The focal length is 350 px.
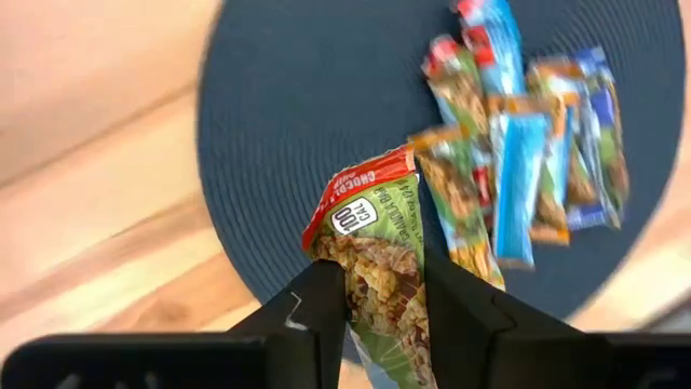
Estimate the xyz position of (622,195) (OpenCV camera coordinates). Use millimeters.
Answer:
(213, -2, 269)

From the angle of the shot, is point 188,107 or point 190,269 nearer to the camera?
point 188,107

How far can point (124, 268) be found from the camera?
0.743ft

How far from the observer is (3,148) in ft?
0.643

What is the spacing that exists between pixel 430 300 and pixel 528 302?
0.264 meters

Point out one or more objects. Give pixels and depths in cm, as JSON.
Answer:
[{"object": "held bar", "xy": [376, 254], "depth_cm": 8.7}]

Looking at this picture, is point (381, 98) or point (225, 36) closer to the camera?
point (225, 36)

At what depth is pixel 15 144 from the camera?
0.197 m

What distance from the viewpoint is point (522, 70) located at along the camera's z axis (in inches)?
8.93

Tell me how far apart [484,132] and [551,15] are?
4.02 inches

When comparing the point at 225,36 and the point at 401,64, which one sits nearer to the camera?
the point at 225,36

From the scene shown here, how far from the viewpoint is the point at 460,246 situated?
0.820 feet

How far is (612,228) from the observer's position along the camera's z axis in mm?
304

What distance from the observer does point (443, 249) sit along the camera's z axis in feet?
0.867

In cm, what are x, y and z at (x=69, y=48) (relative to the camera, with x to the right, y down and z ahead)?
(-15.4, -8.3, 19.1)

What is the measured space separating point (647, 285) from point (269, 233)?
365mm

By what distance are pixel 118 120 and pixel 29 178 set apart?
0.200 feet

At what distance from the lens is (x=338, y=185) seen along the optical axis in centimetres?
9.3
